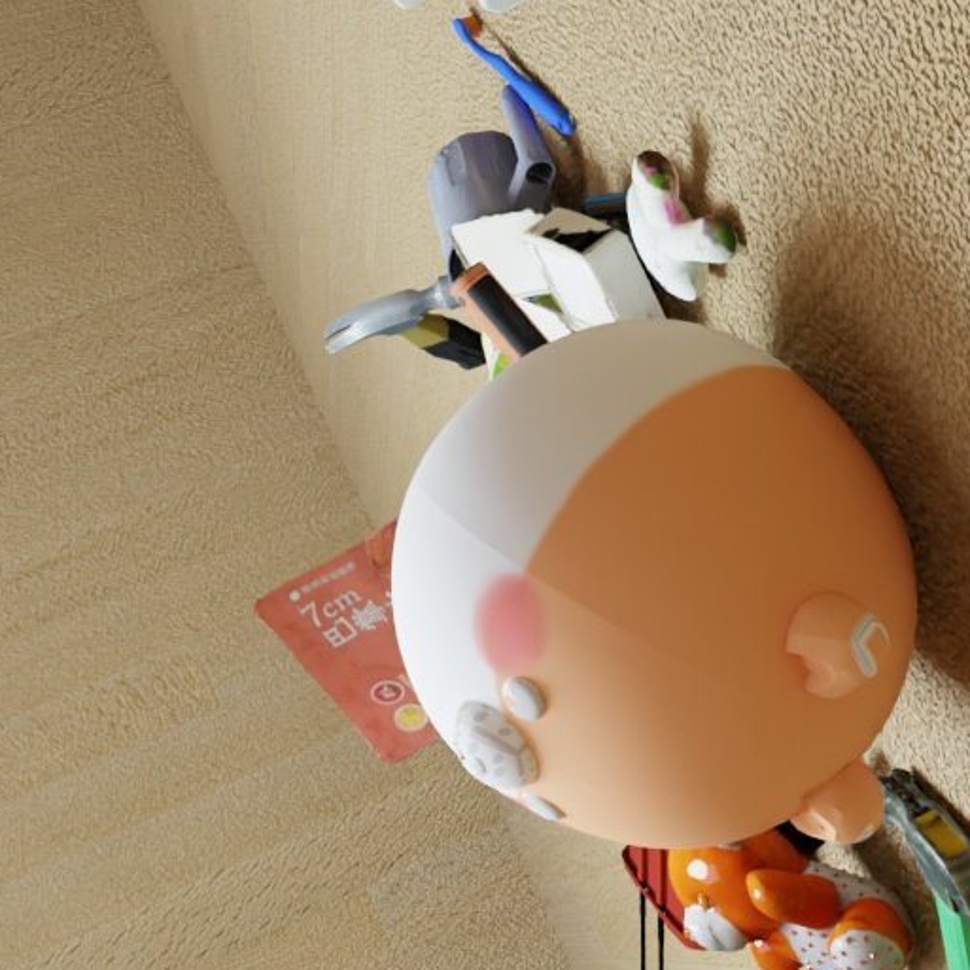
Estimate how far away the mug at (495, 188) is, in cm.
119.9
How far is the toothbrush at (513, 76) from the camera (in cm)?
118.7
